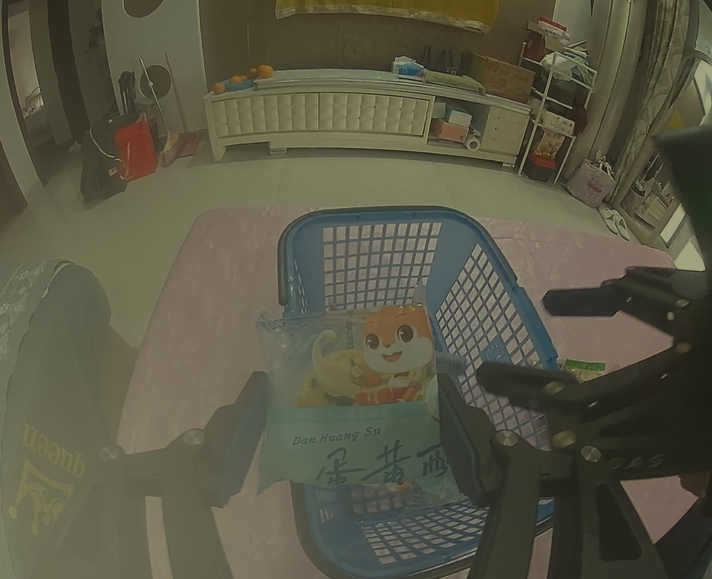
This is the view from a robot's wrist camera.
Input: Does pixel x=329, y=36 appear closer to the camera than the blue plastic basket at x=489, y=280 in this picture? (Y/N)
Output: N.
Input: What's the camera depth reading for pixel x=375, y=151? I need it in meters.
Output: ~1.49 metres.
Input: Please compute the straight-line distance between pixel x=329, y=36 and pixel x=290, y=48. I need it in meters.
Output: ~0.22 metres.
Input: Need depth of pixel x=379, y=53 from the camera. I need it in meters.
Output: ~1.31 metres.
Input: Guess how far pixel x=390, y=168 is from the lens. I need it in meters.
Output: ~1.38 metres.
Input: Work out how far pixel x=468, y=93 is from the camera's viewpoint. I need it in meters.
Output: ~1.20 metres.
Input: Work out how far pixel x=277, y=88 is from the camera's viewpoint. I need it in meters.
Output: ~1.15 metres.
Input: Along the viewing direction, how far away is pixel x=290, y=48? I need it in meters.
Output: ~1.26 metres.
